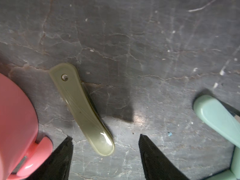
The lateral shift required before the jaws line up with the olive knife @ (81,107) is 2 cm to the left.
The olive knife @ (81,107) lies at roughly 9 cm from the camera.
